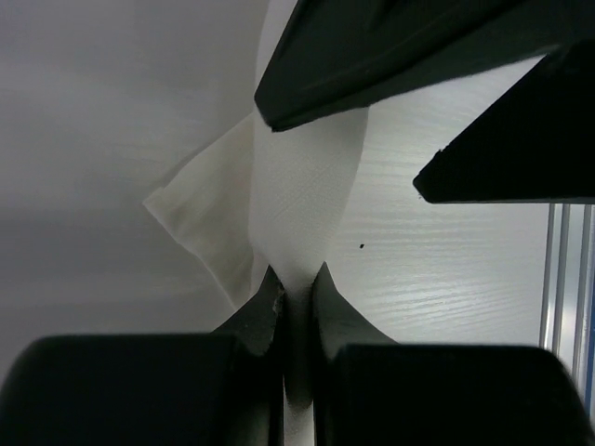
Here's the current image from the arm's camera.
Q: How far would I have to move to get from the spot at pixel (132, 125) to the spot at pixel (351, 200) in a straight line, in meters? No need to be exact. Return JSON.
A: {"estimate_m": 0.10}
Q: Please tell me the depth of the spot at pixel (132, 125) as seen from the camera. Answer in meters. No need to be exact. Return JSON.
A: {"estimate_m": 0.13}
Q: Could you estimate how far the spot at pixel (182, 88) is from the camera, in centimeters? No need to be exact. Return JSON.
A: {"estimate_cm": 14}
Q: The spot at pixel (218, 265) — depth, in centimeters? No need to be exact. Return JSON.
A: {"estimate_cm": 15}
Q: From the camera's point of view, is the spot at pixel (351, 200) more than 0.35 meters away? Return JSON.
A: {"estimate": false}
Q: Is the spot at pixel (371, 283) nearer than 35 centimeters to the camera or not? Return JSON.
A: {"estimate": true}
